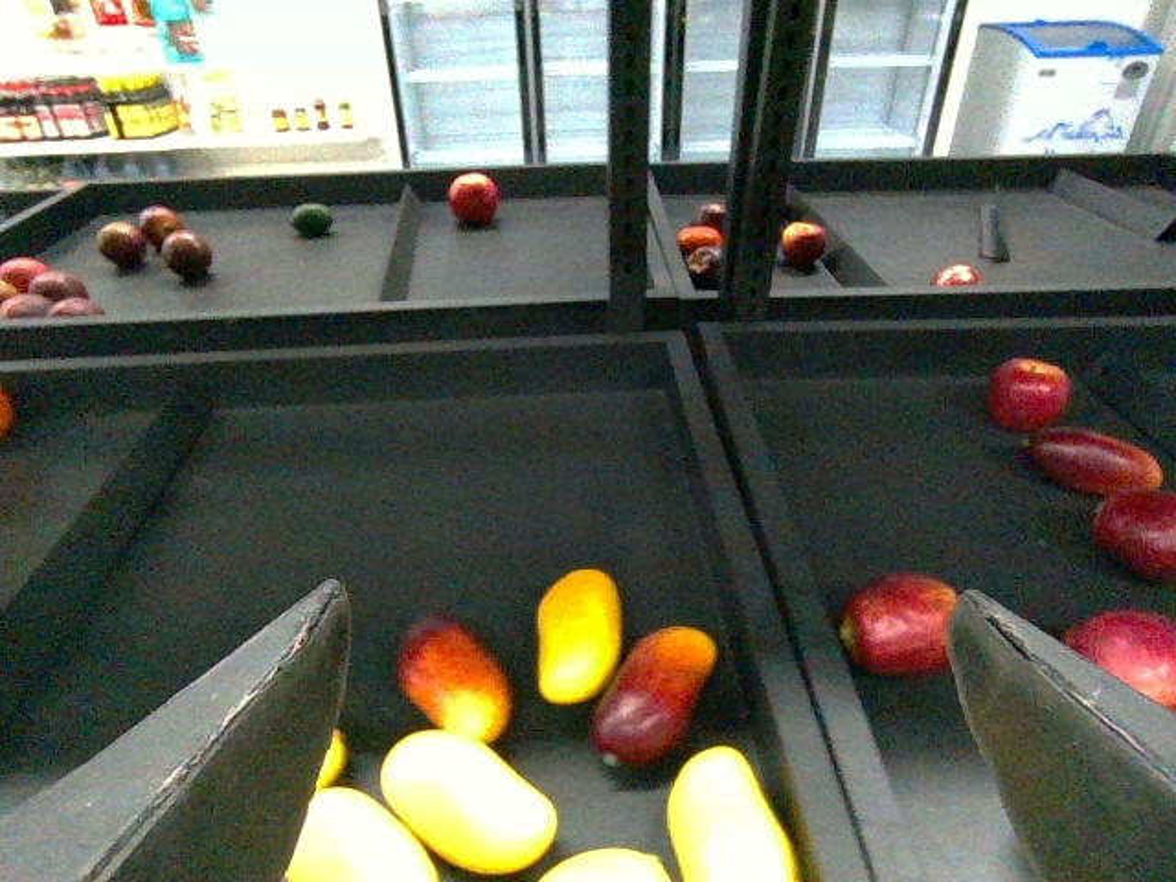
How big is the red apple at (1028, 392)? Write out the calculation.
Actual span ≈ 8.5 cm
Opposite edges: (1019, 430), (1036, 360)
Apparent span = √((1036 − 1019)² + (430 − 360)²) = 72 px
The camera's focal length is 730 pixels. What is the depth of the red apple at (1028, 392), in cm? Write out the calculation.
Distance from the camera = focal length × actual span ÷ apparent span = 730 × 8.5 ÷ 72 = 86.2 cm
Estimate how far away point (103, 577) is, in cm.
68.8
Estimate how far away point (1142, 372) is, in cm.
94.1
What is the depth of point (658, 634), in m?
0.548
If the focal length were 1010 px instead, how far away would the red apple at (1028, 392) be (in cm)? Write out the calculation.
Distance from the camera = focal length × actual span ÷ apparent span = 1010 × 8.5 ÷ 72 = 119.2 cm
